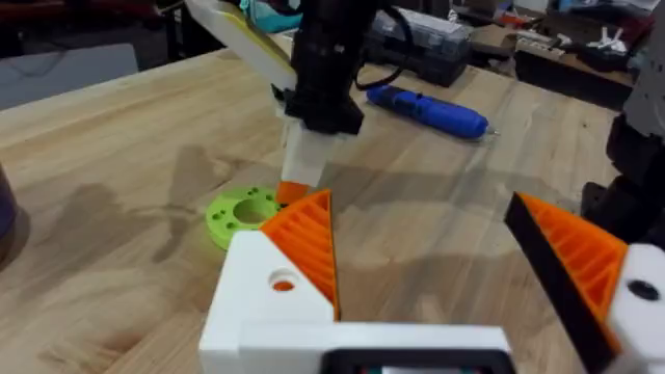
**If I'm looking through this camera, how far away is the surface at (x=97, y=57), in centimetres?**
Around 144.0 cm.

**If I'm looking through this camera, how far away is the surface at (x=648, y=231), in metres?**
Estimated at 0.405 m.

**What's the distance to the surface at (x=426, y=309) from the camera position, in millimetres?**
The surface at (x=426, y=309) sits about 343 mm away.

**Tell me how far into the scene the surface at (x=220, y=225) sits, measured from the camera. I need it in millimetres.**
It's roughly 360 mm from the lens.

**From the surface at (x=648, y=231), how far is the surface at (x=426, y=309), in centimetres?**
About 27.0 cm, straight-line.

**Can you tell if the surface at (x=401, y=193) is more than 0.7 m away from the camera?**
no

